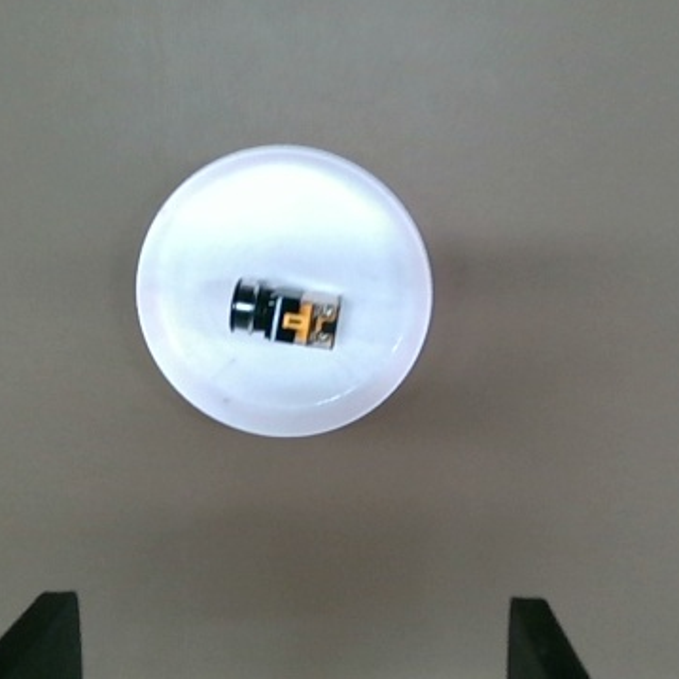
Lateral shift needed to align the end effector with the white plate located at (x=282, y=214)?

left 3 cm

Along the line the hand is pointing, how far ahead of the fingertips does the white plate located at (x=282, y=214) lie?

~32 cm

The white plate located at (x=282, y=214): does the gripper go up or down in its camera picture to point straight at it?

up

